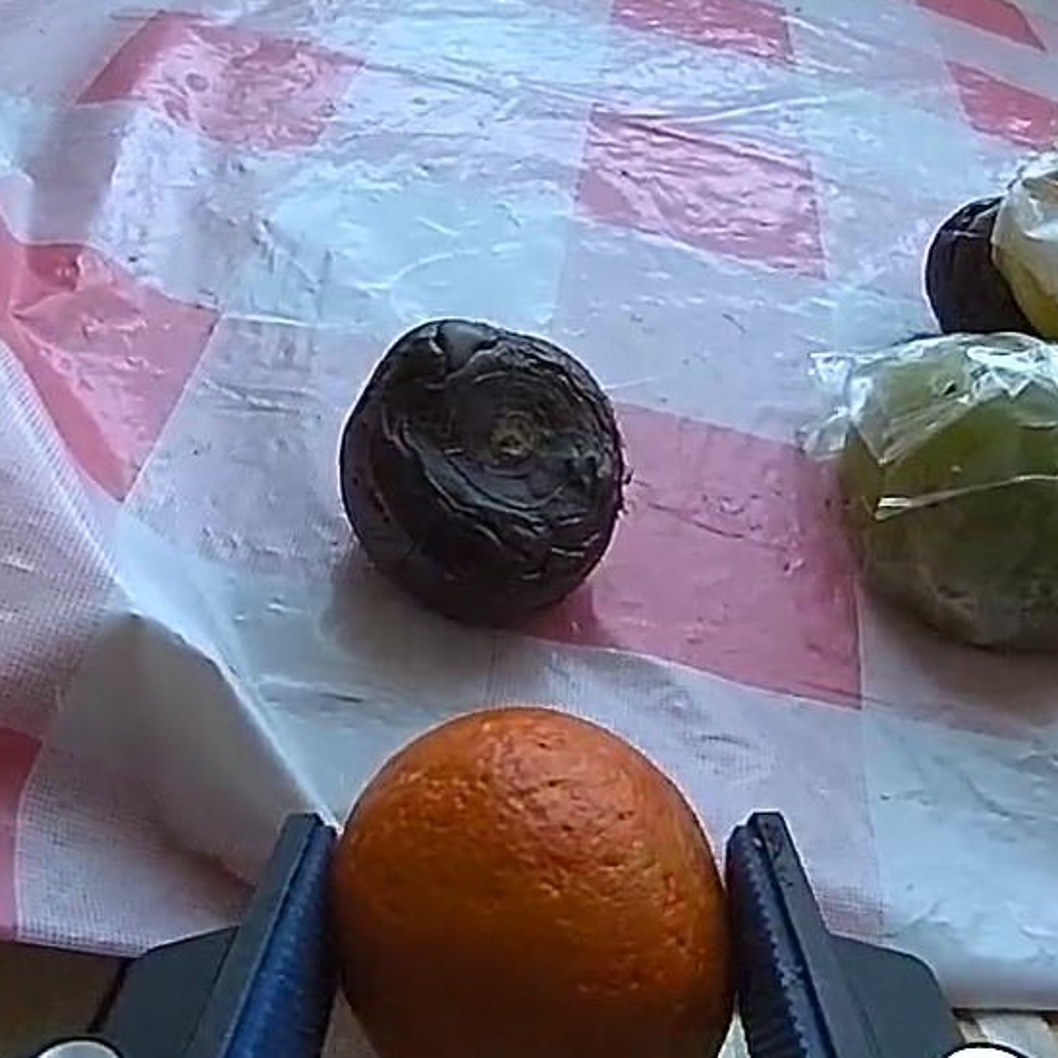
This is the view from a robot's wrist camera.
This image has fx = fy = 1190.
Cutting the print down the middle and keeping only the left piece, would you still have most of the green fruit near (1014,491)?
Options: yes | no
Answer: no
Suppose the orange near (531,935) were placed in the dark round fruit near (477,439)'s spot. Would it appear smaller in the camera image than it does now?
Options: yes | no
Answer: yes
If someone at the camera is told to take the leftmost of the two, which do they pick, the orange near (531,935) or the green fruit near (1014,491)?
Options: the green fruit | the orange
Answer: the orange
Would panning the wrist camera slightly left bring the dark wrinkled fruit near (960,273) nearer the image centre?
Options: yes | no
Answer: no
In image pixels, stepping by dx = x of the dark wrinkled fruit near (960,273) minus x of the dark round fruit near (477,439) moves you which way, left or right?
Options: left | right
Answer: right
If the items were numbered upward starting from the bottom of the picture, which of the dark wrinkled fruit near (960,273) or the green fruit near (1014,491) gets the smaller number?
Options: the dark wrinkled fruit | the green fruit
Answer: the green fruit
